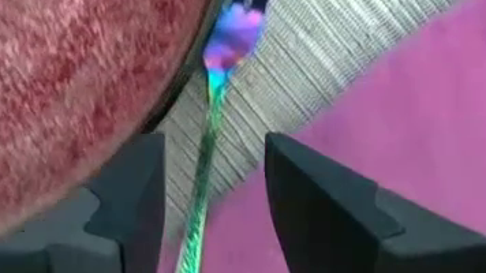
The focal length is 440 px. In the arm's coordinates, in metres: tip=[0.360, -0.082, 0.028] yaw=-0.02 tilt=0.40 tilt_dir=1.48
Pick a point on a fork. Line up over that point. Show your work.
Fork: at (239, 23)
Where the gripper would land: (209, 141)
Offset right in the image ~ 0.010 m
Offset up in the image ~ 0.039 m
Image right, in the arm's axes = (cos(yaw), sin(yaw)) = (cos(-0.02), sin(-0.02)) = (1.000, -0.020)
Image up, in the arm's axes = (-sin(yaw), cos(yaw)) = (0.020, 1.000)
Move = offset right * image right + offset up * image up = 0.010 * (1.000, -0.020) + 0.039 * (0.020, 1.000) = (0.011, 0.039) m
Goal = tip + move = (0.360, -0.082) + (0.011, 0.039) = (0.371, -0.043) m
Length of the move = sqrt(0.011**2 + 0.039**2) = 0.041 m
Lined up already (within 0.02 m)? 0.041 >= 0.02, so no
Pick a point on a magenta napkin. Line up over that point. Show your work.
Magenta napkin: at (473, 120)
Where the gripper would land: (209, 141)
Offset right in the image ~ 0.095 m
Offset up in the image ~ 0.006 m
Image right, in the arm's axes = (cos(yaw), sin(yaw)) = (cos(-0.02), sin(-0.02)) = (1.000, -0.020)
Image up, in the arm's axes = (-sin(yaw), cos(yaw)) = (0.020, 1.000)
Move = offset right * image right + offset up * image up = 0.095 * (1.000, -0.020) + 0.006 * (0.020, 1.000) = (0.095, 0.004) m
Goal = tip + move = (0.360, -0.082) + (0.095, 0.004) = (0.455, -0.078) m
Length of the move = sqrt(0.095**2 + 0.004**2) = 0.095 m
Lined up already (within 0.02 m)? 0.095 >= 0.02, so no
